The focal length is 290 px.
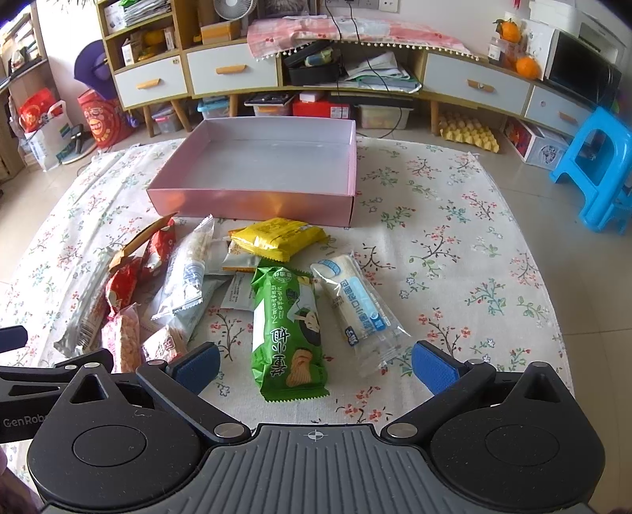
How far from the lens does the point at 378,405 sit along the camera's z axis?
20.4 centimetres

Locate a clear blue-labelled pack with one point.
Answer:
[360,307]

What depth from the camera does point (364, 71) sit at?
857mm

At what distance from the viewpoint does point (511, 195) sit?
0.863m

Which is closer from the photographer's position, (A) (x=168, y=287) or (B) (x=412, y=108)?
(A) (x=168, y=287)

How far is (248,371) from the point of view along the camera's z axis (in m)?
0.222

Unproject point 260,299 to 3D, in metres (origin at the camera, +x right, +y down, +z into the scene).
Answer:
(-0.044, 0.020, 0.223)

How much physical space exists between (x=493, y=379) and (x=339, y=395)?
15.0cm

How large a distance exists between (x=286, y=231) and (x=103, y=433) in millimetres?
233

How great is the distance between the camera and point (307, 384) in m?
0.193

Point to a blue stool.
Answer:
(597, 166)

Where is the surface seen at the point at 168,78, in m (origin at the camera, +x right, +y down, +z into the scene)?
(-0.586, -0.766, 0.864)

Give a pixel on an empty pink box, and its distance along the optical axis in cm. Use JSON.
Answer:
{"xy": [253, 204], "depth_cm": 30.0}

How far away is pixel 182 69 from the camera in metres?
0.840

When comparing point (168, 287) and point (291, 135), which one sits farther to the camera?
point (291, 135)

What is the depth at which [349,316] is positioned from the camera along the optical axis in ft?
0.774

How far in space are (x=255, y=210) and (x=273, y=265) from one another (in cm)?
9.4

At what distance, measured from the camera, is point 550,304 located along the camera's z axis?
0.246 m

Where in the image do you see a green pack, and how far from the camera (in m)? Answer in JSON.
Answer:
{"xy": [290, 332], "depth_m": 0.194}

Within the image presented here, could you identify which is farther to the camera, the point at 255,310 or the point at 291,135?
the point at 291,135

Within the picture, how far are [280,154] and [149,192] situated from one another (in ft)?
0.641
